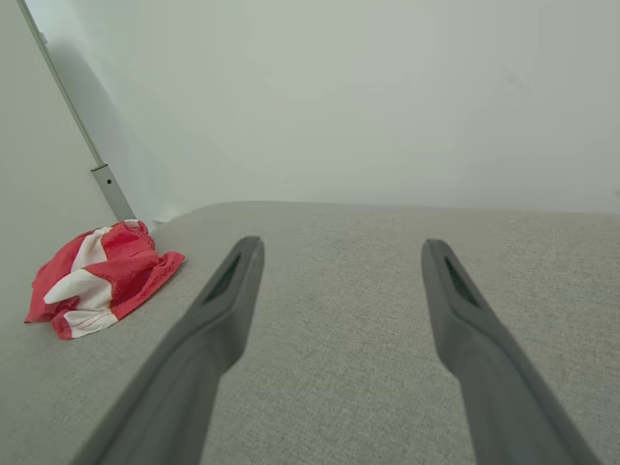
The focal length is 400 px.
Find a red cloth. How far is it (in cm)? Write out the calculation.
Position in the image: (106, 272)
Edges: (48, 321), (149, 235)
Size in pixels = √((149 - 48)² + (321 - 235)²) = 133 px
Actual size ≈ 12.7 cm
Distance = focal length × actual size / size in pixels = 400 × 12.7 / 133 = 38.2 cm
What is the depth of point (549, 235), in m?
0.32
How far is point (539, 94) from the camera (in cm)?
53.2
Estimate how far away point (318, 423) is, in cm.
20.7
